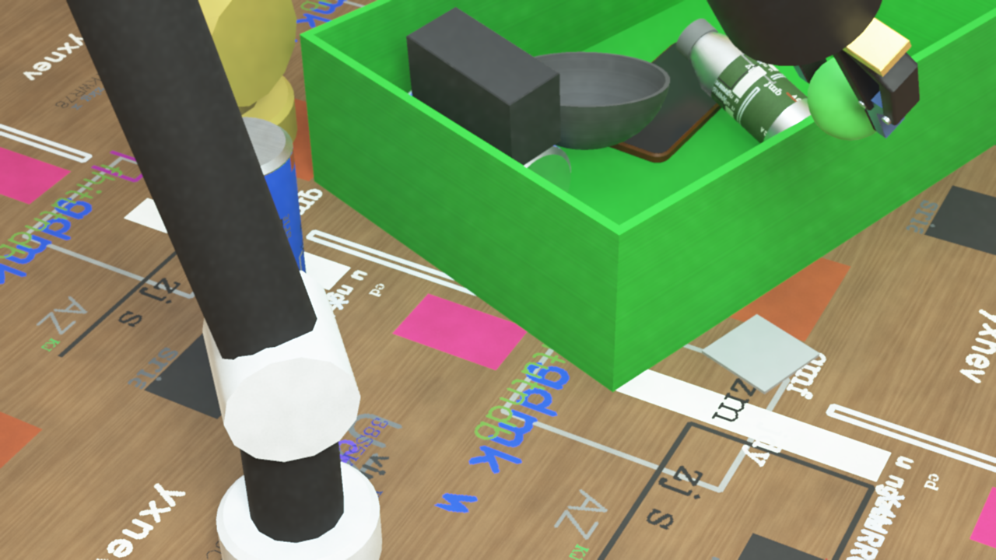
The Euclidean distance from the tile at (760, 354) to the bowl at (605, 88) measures 0.26 m.
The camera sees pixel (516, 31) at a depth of 1.27 m.
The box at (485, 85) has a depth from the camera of 1.07 m.
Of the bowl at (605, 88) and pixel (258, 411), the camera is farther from the bowl at (605, 88).
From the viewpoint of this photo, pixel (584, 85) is 1.21 m away.
